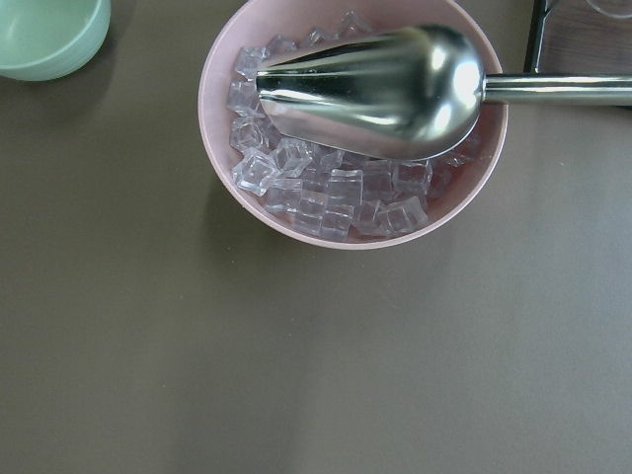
Prompt: The surface at (80, 110): more than 100 cm from the lens or not?
Response: Nope

Prompt: Where along the depth axis is the surface at (182, 261), counting from the camera (cm)?
Response: 37.2

Prompt: Range to the surface at (304, 343) (cm)?
Response: 35.9

